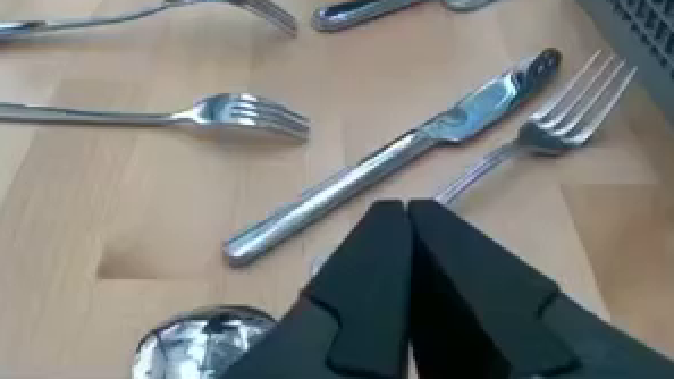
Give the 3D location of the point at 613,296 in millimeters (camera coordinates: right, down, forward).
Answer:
(103, 39, 280)

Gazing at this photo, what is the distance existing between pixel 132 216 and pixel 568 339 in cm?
25.0

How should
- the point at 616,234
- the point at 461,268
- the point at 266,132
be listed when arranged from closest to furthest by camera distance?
the point at 461,268
the point at 616,234
the point at 266,132

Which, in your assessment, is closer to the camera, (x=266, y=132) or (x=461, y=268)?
(x=461, y=268)

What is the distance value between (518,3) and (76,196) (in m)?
0.288

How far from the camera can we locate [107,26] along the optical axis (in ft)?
1.329

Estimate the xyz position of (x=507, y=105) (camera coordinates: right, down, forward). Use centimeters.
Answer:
(8.3, -4.1, 35.7)

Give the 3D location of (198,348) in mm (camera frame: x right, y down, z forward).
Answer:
(-46, 52, 249)

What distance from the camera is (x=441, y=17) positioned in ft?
1.414

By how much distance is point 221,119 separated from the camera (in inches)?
13.15

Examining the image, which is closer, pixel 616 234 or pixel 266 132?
pixel 616 234

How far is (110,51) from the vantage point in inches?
15.16

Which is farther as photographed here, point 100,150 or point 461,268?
point 100,150

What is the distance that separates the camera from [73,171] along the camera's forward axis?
1.028 feet

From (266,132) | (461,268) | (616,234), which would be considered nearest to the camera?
(461,268)

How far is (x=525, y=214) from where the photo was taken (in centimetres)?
30.9

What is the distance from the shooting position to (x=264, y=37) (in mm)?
403

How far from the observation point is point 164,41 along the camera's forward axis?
0.396 m

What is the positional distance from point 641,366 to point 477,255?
26 mm

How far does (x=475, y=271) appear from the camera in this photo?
0.082 meters

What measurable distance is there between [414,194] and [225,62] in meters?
0.132

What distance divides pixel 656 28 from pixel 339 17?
6.62 inches

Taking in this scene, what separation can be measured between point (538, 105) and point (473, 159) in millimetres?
60
